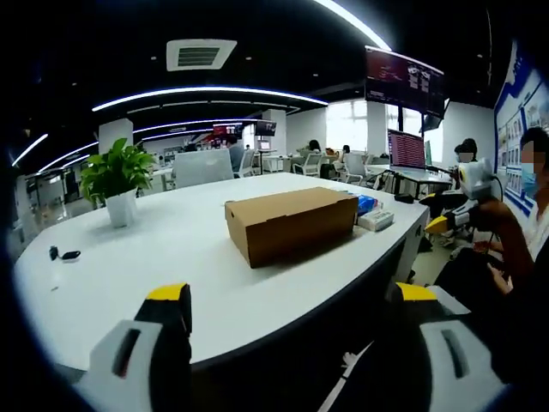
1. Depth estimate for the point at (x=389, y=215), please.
48.7 cm
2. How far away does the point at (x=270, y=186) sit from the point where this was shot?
98.8 cm
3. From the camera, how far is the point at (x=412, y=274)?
118.2 cm
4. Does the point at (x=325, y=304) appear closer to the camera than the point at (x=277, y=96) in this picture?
yes
